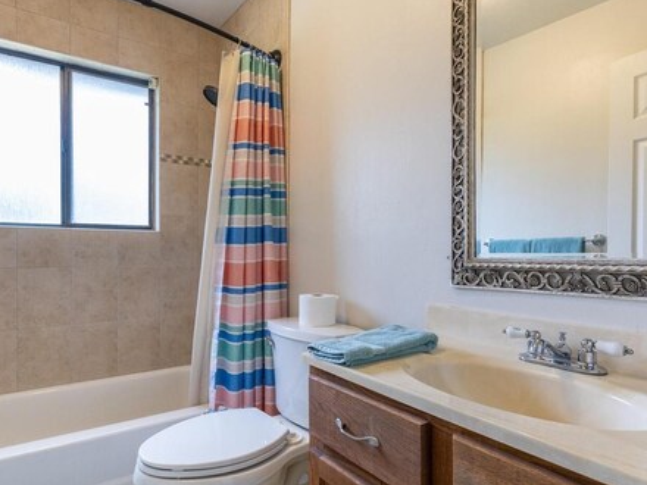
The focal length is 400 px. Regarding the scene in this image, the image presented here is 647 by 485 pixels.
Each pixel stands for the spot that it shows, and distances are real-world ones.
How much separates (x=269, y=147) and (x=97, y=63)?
3.77 feet

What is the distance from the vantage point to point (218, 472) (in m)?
1.09

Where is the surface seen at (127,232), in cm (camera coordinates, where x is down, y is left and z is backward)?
(-5, 112, -217)

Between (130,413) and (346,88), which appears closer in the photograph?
(346,88)

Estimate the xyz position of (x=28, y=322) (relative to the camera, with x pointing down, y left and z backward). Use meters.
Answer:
(0.40, 1.49, -1.86)

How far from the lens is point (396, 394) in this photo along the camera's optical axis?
0.75m

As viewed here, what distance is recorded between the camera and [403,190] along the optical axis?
1354 millimetres

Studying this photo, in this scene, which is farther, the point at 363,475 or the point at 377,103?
the point at 377,103

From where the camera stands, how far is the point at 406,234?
1.34 metres

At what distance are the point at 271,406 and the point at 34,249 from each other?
1.42 meters

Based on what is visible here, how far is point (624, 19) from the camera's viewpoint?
94 cm

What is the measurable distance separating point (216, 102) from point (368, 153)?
808 mm

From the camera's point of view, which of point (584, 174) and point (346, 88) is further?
point (346, 88)

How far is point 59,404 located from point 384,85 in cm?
212

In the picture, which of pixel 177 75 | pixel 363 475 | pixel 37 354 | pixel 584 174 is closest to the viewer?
pixel 363 475

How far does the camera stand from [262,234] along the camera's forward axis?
180 cm

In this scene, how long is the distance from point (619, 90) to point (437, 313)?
27.0 inches

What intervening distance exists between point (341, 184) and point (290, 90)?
0.63m

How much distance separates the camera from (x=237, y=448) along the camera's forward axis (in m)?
1.17

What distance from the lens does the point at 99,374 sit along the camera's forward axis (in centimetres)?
205

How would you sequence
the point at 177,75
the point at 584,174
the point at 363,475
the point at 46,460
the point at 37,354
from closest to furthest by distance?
1. the point at 363,475
2. the point at 584,174
3. the point at 46,460
4. the point at 37,354
5. the point at 177,75

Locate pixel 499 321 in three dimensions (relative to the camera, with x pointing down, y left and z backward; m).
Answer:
(0.21, -0.46, -1.08)

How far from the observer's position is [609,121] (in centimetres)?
95
